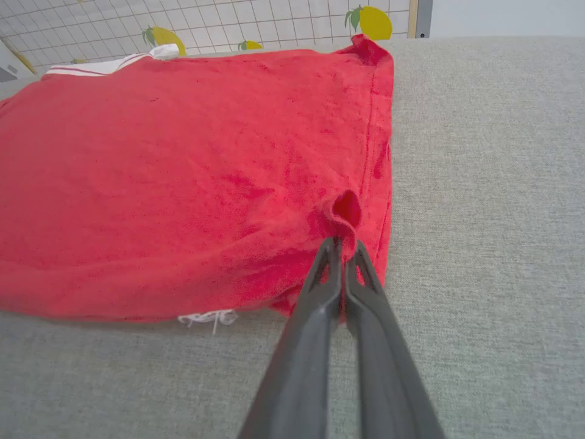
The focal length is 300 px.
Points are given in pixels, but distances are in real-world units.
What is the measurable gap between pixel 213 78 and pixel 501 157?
0.268m

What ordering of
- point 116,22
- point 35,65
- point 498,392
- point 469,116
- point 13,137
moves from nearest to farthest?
point 498,392 → point 469,116 → point 13,137 → point 116,22 → point 35,65

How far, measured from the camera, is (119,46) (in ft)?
3.182

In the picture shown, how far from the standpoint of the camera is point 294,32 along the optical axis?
31.74 inches

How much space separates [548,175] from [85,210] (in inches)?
11.92

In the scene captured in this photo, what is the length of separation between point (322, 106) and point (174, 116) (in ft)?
0.426

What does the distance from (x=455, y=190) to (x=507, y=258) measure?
5.0 centimetres

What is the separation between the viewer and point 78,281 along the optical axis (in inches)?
7.13

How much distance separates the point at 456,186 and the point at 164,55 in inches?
15.43

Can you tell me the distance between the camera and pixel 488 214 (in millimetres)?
159

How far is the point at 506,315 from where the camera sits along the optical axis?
0.129 metres

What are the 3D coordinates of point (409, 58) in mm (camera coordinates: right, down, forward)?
(118, -162, 288)

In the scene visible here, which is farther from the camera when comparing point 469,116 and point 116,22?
point 116,22

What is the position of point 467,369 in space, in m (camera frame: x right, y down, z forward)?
(0.076, 0.065, 0.121)

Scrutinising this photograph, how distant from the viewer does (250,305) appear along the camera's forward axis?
152mm

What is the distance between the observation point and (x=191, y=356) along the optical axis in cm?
15.3

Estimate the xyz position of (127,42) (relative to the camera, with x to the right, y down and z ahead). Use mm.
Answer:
(-495, -531, 953)

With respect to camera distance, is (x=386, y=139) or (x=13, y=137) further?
(x=13, y=137)

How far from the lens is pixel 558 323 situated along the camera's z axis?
122 mm

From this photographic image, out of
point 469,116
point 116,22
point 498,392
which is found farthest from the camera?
point 116,22

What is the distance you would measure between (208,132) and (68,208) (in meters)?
0.110

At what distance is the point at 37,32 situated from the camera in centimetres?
99.2

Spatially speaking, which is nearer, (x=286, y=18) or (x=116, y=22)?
(x=286, y=18)
